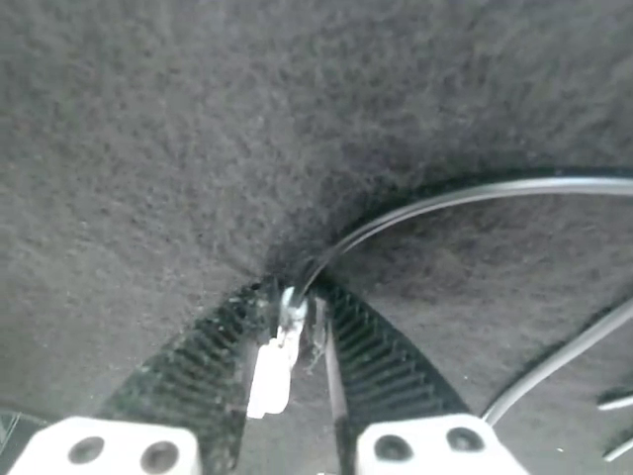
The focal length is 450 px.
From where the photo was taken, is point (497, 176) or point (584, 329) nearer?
point (497, 176)

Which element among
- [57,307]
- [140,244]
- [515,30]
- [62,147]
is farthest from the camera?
[57,307]

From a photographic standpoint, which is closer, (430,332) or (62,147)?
(62,147)

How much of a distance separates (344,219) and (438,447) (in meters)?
0.048

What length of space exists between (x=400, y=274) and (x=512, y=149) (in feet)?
0.137

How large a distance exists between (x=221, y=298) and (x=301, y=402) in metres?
0.068

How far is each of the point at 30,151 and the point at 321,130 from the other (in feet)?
0.203

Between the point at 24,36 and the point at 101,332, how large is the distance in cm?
10.3

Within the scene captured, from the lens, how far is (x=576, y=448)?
0.606 feet

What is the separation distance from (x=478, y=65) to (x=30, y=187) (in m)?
0.097

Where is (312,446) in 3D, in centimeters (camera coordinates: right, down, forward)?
(0.1, 10.0, 21.0)

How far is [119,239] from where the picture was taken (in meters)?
0.113

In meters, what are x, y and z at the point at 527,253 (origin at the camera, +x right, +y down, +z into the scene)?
(0.049, 0.005, 0.102)

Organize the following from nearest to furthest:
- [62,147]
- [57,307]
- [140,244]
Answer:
[62,147]
[140,244]
[57,307]

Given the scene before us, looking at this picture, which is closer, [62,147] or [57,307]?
[62,147]

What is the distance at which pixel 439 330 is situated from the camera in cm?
12.8

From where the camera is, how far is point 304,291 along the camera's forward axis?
4.52 inches

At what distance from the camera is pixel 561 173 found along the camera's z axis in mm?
85

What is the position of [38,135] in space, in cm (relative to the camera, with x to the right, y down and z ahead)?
(-5.5, -1.9, 9.1)

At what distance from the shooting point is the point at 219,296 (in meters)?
0.127

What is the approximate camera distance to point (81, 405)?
0.202 metres

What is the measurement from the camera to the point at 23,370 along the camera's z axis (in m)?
0.181

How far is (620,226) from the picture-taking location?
3.67 inches
